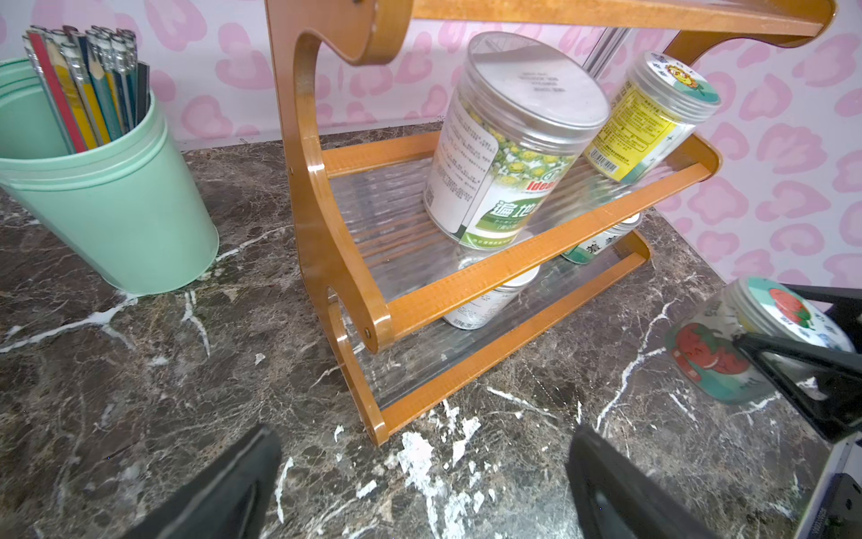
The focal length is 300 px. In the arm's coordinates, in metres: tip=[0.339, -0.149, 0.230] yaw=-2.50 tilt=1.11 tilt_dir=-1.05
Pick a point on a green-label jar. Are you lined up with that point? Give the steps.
Green-label jar: pixel (528, 109)
Where the gripper would land, going straight down: (365, 478)
Gap right in the image ≈ 0.042 m
Gap up in the image ≈ 0.126 m
Image right, in the arm's axes = (cos(yaw), sin(yaw)) = (cos(-2.50), sin(-2.50)) = (-0.801, -0.598)
Image up, in the arm's axes = (-sin(yaw), cos(yaw)) = (0.598, -0.801)
Move = gap right × image right + gap up × image up = 0.042 × (-0.801, -0.598) + 0.126 × (0.598, -0.801) = (0.042, -0.126) m
Goal = tip + move = (0.339, -0.149) + (0.042, -0.126) = (0.381, -0.275) m
Distance to move = √(0.042² + (-0.126)²) = 0.133 m
Lined up (within 0.02 m)? 0.133 ≥ 0.02, so no
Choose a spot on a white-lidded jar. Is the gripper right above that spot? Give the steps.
White-lidded jar: pixel (666, 99)
Where the gripper would land, going straight down: (365, 478)
Gap right in the image ≈ 0.209 m
Gap up in the image ≈ 0.245 m
Image right, in the arm's axes = (cos(yaw), sin(yaw)) = (cos(-2.50), sin(-2.50)) = (-0.801, -0.598)
Image up, in the arm's axes = (-sin(yaw), cos(yaw)) = (0.598, -0.801)
Move = gap right × image right + gap up × image up = 0.209 × (-0.801, -0.598) + 0.245 × (0.598, -0.801) = (-0.021, -0.321) m
Goal = tip + move = (0.339, -0.149) + (-0.021, -0.321) = (0.318, -0.470) m
Distance to move = √((-0.021)² + (-0.321)²) = 0.322 m
Lined up (within 0.02 m)? 0.322 ≥ 0.02, so no
